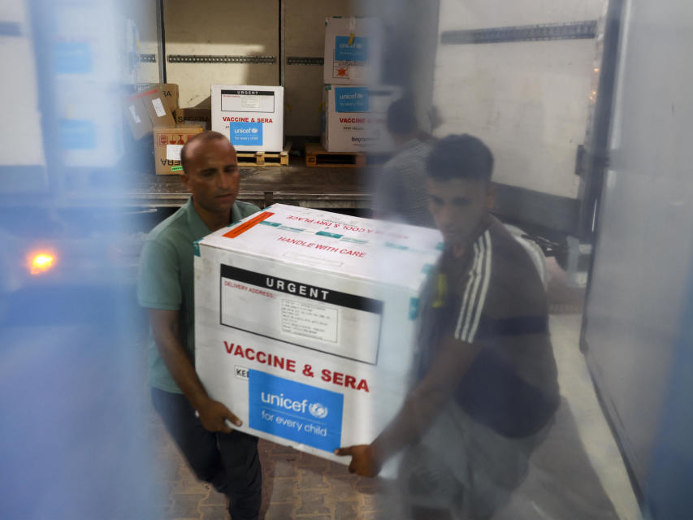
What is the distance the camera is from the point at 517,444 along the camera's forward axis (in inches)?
27.6

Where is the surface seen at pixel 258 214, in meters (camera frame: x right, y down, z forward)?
(-0.20, -0.10, 1.21)

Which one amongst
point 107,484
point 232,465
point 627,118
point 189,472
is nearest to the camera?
point 627,118

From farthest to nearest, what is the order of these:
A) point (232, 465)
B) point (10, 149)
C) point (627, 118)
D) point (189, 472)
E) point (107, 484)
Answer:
point (189, 472) > point (232, 465) > point (107, 484) > point (10, 149) > point (627, 118)

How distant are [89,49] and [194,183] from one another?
666 mm

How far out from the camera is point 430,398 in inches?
28.0

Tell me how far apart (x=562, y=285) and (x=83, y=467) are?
962 millimetres

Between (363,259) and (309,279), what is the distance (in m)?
0.10

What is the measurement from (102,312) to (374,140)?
2.15ft

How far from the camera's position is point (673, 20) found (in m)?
0.60

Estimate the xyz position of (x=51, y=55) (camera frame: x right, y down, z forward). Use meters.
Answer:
(-0.46, -0.32, 0.83)

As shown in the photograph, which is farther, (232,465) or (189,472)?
(189,472)

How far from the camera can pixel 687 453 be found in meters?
0.69

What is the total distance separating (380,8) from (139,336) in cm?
93

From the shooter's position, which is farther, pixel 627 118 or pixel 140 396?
pixel 140 396

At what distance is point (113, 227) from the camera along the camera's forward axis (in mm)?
1032

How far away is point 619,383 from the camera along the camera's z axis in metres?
0.70

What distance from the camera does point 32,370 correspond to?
918 millimetres

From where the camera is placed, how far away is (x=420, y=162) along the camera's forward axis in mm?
667

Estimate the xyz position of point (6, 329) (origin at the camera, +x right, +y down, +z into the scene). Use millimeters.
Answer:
(-566, 115, 891)

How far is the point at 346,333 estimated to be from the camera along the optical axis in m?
0.84

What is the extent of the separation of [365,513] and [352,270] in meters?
1.55

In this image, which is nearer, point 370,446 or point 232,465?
point 370,446
